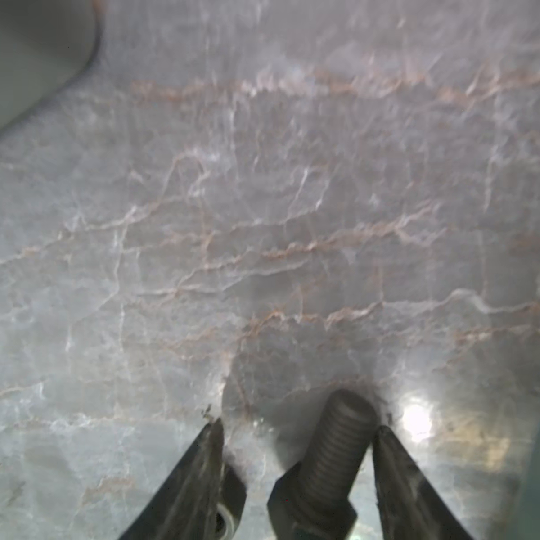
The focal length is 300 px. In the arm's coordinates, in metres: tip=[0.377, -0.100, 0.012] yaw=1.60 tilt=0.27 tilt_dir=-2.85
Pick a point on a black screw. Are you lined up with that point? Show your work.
Black screw: pixel (337, 453)
Going straight down, the gripper lands at: (295, 426)
Offset right in the image ≈ 0.013 m
Offset up in the image ≈ 0.003 m
Image right, in the arm's axes = (cos(yaw), sin(yaw)) = (cos(1.60), sin(1.60)) = (-0.029, 1.000)
Image up, in the arm's axes = (-sin(yaw), cos(yaw)) = (-1.000, -0.029)
Move = offset right × image right + offset up × image up = 0.013 × (-0.029, 1.000) + 0.003 × (-1.000, -0.029) = (-0.003, 0.013) m
Goal = tip + move = (0.377, -0.100) + (-0.003, 0.013) = (0.374, -0.087) m
Length of the move = √((-0.003)² + 0.013²) = 0.013 m
Lined up (within 0.02 m)? 0.013 < 0.02, so yes
